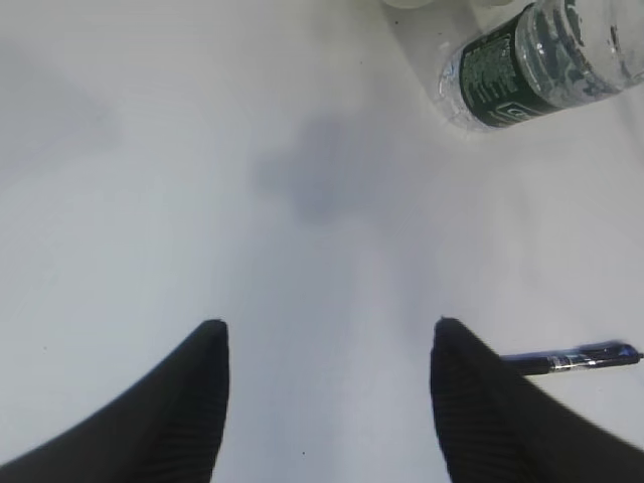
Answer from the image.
The pen at (609, 354) is the target; the vertical direction the bottle at (565, 54) needs to travel in the image is down.
toward the bottle at (565, 54), the camera-relative depth direction for the pen at (609, 354): closer
Compared with the jaws, the pen at (609, 354) is further to the right in the image.
Horizontally, the bottle at (565, 54) falls on this side of the gripper in the photo: right
